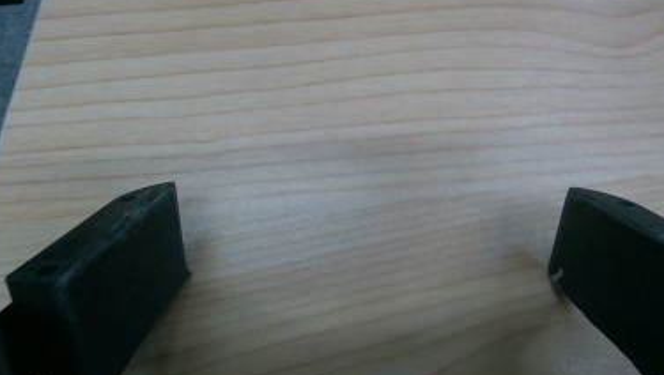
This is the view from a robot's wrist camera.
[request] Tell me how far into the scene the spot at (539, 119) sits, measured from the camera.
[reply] About 121 mm.
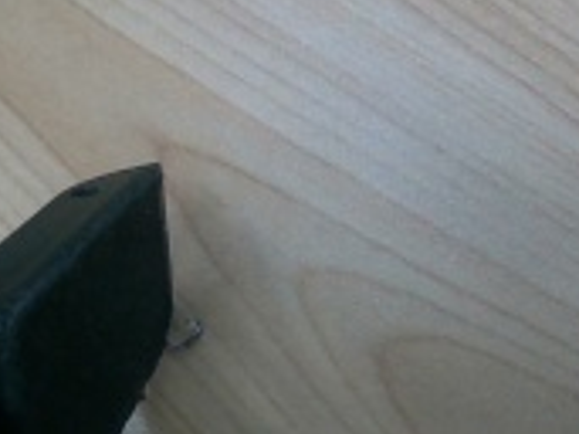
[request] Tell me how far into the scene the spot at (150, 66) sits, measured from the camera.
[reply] About 124 mm.
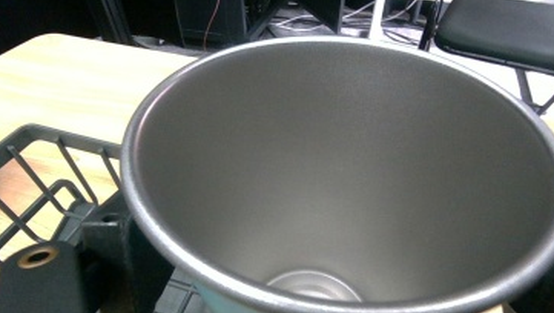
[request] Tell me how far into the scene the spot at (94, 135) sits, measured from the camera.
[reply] About 327 mm.
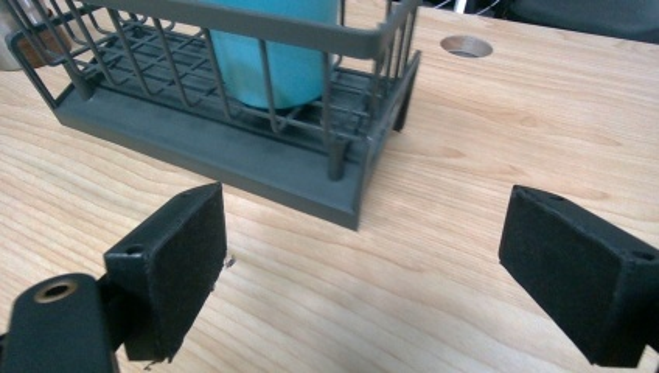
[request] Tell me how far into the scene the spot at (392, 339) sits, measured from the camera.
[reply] About 142 mm.
